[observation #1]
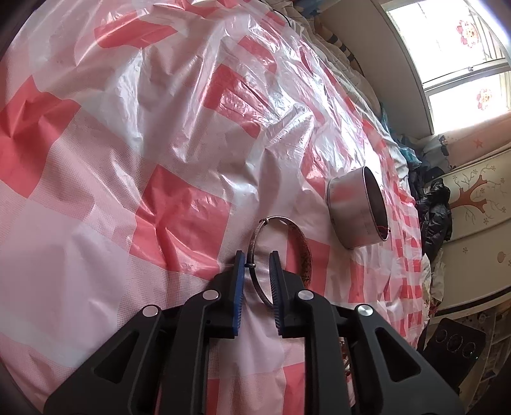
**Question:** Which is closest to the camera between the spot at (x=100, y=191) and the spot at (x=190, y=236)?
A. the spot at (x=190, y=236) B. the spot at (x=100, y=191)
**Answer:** B. the spot at (x=100, y=191)

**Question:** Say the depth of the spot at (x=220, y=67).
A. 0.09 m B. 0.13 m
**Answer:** B. 0.13 m

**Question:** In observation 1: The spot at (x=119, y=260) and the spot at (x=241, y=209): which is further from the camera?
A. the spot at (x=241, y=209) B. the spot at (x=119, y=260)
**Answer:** A. the spot at (x=241, y=209)

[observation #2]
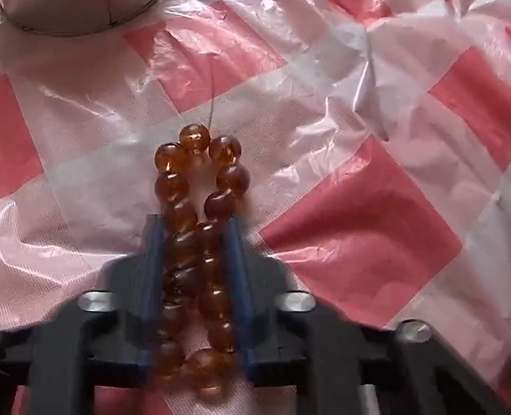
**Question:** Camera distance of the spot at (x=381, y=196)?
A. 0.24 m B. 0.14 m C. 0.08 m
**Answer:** B. 0.14 m

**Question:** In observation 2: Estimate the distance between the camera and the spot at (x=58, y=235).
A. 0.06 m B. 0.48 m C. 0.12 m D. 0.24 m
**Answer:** C. 0.12 m

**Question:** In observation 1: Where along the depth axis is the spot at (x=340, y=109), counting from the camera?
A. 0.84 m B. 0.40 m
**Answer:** B. 0.40 m

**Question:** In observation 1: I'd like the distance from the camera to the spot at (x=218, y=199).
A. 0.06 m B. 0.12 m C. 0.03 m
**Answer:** B. 0.12 m

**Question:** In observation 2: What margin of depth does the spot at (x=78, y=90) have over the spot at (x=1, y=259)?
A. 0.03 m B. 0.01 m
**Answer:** A. 0.03 m

